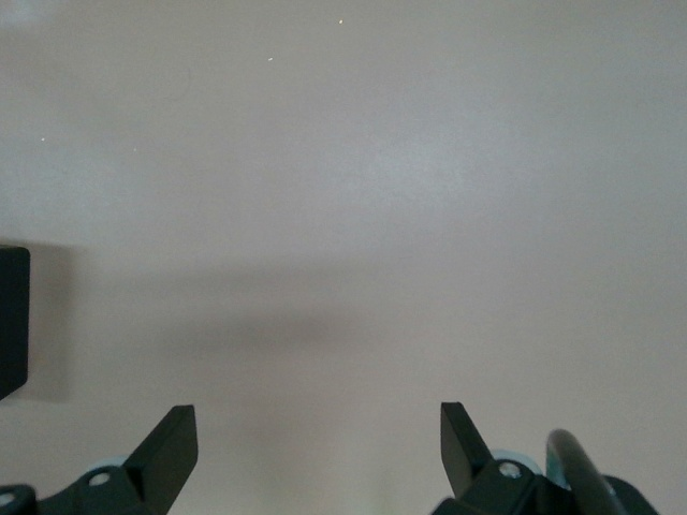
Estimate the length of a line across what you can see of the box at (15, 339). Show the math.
Actual span ≈ 22.4 cm
Edges: (15, 246), (15, 390)
Span in the image = 390 - 246 = 144 px
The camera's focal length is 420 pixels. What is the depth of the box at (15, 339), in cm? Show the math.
Distance from the camera = focal length · actual span / span in the image = 420 · 22.4 / 144 = 65.3 cm
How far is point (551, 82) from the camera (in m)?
0.591
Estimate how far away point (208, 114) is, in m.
0.604
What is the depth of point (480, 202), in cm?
61.2
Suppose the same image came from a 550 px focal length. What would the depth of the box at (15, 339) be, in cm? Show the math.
Distance from the camera = focal length · actual span / span in the image = 550 · 22.4 / 144 = 85.6 cm
